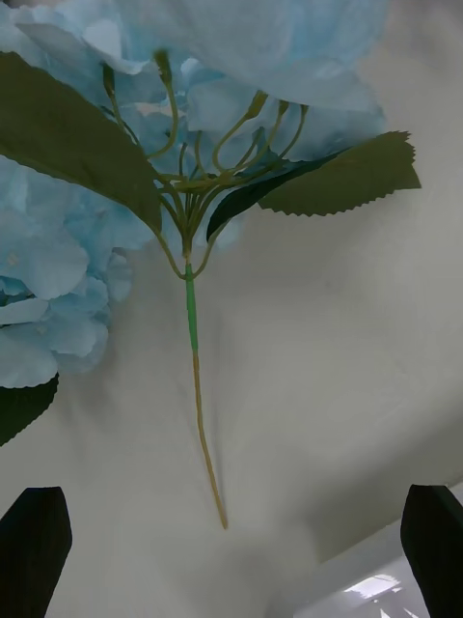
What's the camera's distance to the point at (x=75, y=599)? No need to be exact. Close to 30 cm.
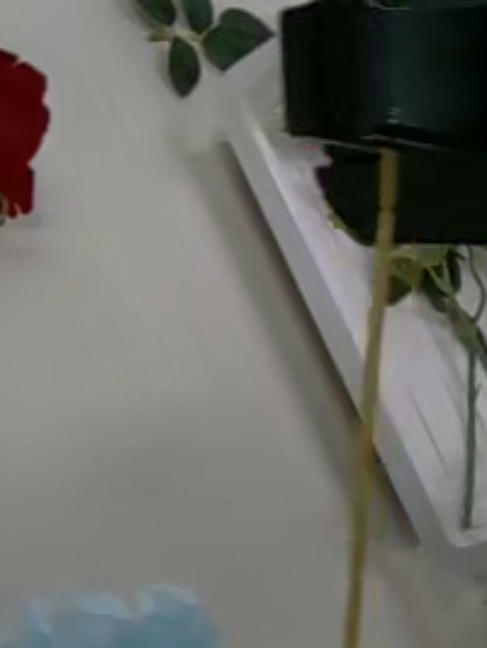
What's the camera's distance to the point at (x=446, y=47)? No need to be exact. Close to 18 cm.
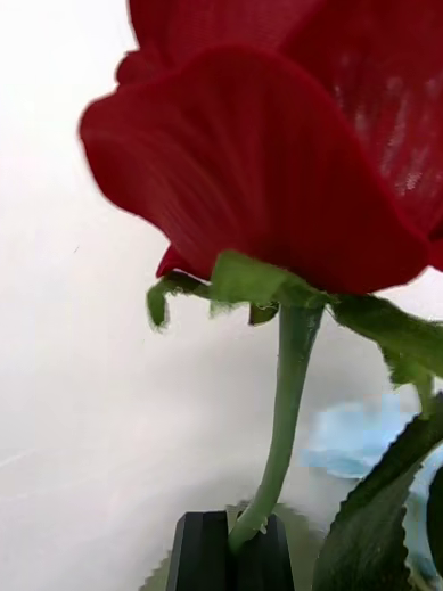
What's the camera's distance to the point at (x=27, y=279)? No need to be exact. Close to 21 cm.
